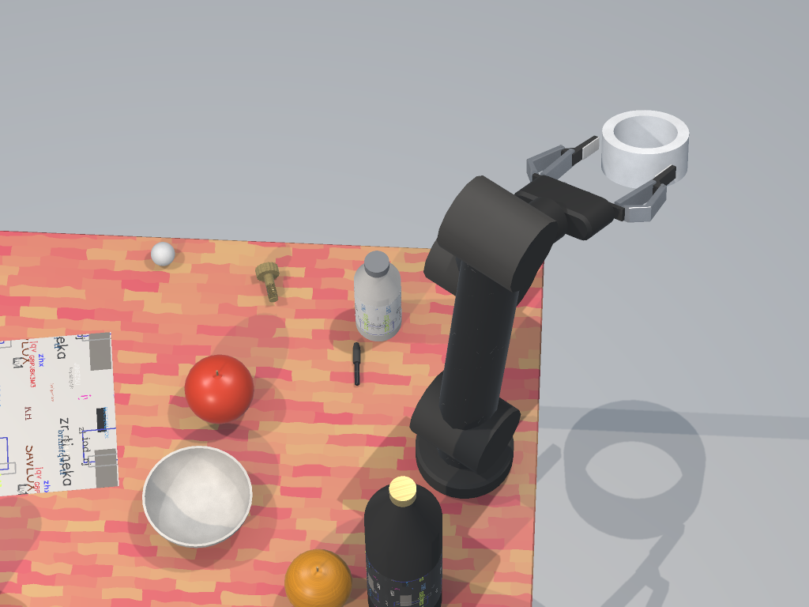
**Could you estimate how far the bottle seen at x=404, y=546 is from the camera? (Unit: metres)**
Roughly 3.50 meters

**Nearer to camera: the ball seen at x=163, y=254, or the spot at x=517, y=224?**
The spot at x=517, y=224

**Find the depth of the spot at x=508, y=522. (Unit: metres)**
Roughly 3.78 meters

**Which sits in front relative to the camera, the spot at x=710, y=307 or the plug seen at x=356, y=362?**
The plug seen at x=356, y=362

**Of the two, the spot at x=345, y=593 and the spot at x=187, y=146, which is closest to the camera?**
The spot at x=345, y=593

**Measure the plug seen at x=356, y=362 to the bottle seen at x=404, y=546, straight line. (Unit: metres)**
Roughly 0.42 meters

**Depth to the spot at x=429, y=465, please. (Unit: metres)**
Roughly 3.78 meters

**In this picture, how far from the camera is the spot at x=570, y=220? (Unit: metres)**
Roughly 3.61 meters

